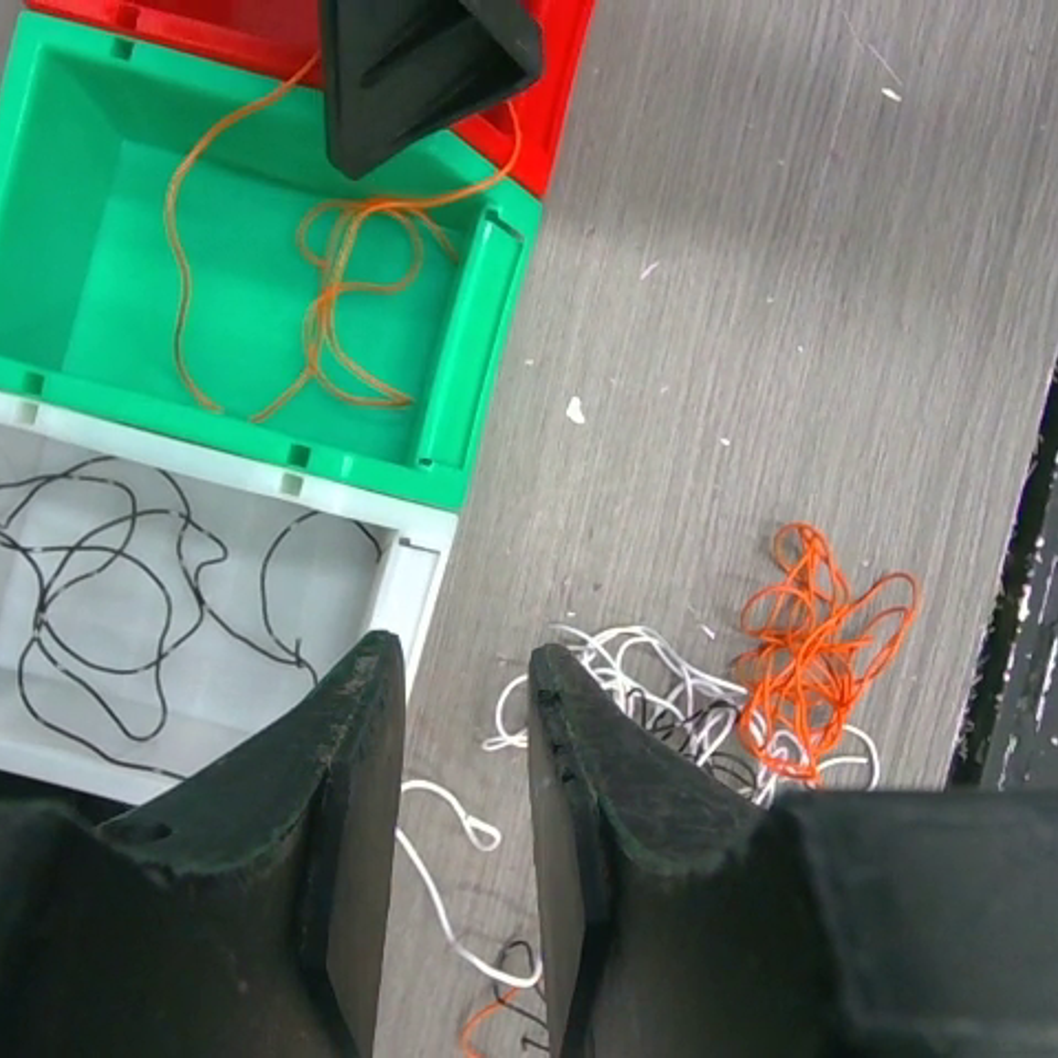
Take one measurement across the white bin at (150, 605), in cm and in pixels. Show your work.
Physical size ≈ 11.9 cm
Opposite edges: (101, 794), (192, 446)
Size in the image = sqrt((192 - 101)^2 + (794 - 446)^2) = 360 px
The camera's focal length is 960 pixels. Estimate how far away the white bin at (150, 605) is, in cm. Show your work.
Depth = focal length * physical size / size in the image = 960 * 11.9 / 360 = 31.7 cm
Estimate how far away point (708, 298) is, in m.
0.39
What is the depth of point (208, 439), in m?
0.31
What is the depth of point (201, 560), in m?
0.38
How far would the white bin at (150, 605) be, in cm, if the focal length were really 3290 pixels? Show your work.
Depth = focal length * physical size / size in the image = 3290 * 11.9 / 360 = 108.8 cm
